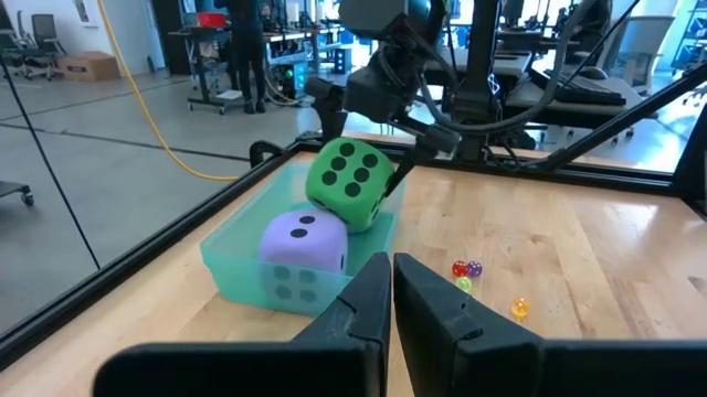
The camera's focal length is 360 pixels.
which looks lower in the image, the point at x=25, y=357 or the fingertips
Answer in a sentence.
In the image, the point at x=25, y=357 appears lower than the fingertips.
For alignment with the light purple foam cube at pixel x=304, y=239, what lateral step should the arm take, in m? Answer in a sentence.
That's 0.062 metres left.
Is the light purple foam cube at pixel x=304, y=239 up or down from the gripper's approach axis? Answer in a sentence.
It's down.
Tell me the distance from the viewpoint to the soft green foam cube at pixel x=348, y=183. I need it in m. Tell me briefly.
Looks like 0.412 metres.
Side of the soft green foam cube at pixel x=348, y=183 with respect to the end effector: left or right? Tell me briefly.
Left, no doubt.
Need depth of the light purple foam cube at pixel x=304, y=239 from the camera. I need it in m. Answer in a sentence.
The depth is 0.355 metres.
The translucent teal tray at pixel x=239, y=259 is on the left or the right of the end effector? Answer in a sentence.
I'd say left.
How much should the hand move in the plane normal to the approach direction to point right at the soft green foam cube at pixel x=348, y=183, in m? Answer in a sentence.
In the gripper's frame, pointing the fingers straight at the soft green foam cube at pixel x=348, y=183 calls for a shift of 0.020 metres left and 0.065 metres down.
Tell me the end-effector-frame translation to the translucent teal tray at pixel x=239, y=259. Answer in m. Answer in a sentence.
Move 0.121 metres left, 0.109 metres down and 0.200 metres forward.
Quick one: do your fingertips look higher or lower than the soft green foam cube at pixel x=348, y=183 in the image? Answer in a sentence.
In the image, the fingertips appear lower than the soft green foam cube at pixel x=348, y=183.
